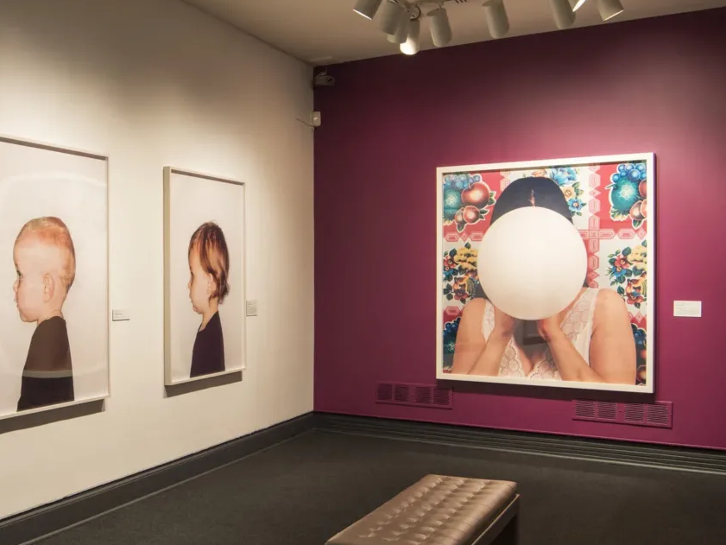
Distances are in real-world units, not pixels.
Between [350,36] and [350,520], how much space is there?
3.83 m

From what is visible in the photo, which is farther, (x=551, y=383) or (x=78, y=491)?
(x=551, y=383)

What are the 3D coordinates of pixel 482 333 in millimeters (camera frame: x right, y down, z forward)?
(941, 498, 7044)

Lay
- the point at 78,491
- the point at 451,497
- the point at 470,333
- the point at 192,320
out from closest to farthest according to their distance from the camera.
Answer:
the point at 451,497
the point at 78,491
the point at 192,320
the point at 470,333

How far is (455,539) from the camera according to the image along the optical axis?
10.5 ft

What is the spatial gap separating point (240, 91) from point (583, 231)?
2839mm

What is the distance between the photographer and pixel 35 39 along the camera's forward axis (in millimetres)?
4459

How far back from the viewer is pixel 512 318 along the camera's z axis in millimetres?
6925

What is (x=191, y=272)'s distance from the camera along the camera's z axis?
589cm

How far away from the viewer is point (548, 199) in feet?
22.5

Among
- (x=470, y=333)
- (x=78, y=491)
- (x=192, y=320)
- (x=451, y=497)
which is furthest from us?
(x=470, y=333)

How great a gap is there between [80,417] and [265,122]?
3112 millimetres

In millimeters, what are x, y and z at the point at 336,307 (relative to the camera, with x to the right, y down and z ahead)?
(-253, 311, 7663)

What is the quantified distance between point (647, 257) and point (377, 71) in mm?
2719

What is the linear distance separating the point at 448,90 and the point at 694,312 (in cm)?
257

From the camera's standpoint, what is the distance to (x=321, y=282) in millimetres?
7734

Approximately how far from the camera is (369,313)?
7525 mm

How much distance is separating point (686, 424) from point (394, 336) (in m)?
2.32

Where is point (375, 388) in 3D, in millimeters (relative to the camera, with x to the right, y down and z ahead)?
(91, 1011, 7489)

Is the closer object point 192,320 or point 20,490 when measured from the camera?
point 20,490

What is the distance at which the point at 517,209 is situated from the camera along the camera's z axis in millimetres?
6941

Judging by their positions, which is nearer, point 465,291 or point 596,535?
point 596,535

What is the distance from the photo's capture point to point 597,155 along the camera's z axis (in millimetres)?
6764
